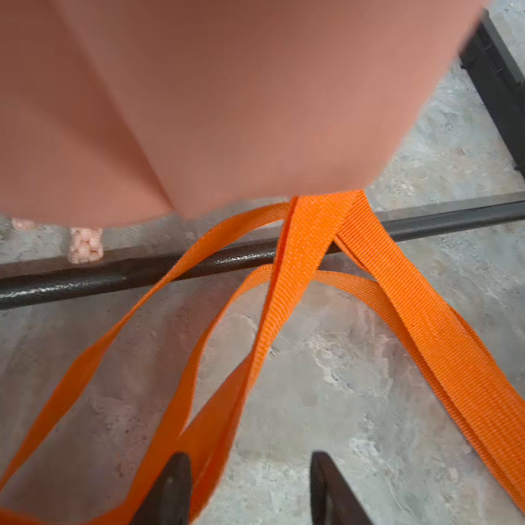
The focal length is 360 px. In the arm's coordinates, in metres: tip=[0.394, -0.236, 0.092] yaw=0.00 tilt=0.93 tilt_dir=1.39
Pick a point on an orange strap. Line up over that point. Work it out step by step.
Orange strap: at (439, 359)
Spot straight below the gripper: (212, 456)
Offset right in the image ≈ 0.116 m
Offset up in the image ≈ 0.042 m
Image right, in the arm's axes = (cos(yaw), sin(yaw)) = (cos(0.00), sin(0.00)) = (1.000, 0.000)
Image up, in the arm's axes = (-sin(yaw), cos(yaw)) = (0.000, 1.000)
Move = offset right × image right + offset up × image up = 0.116 × (1.000, 0.000) + 0.042 × (0.000, 1.000) = (0.116, 0.042) m
Target = tip + move = (0.394, -0.236) + (0.116, 0.042) = (0.510, -0.194) m
Distance to move = √(0.116² + 0.042²) = 0.123 m
Lined up already (within 0.02 m)? 0.123 ≥ 0.02, so no
